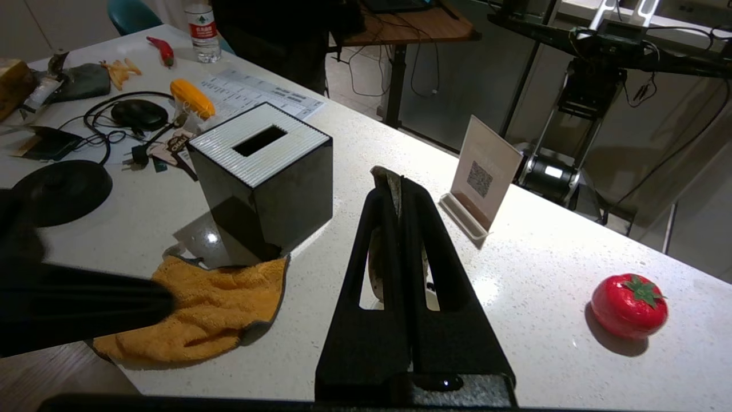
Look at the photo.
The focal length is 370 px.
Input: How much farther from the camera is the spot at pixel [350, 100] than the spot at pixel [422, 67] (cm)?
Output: 48
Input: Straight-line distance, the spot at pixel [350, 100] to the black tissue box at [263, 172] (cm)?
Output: 183
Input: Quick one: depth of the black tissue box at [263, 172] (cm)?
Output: 44
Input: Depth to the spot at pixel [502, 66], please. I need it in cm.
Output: 144
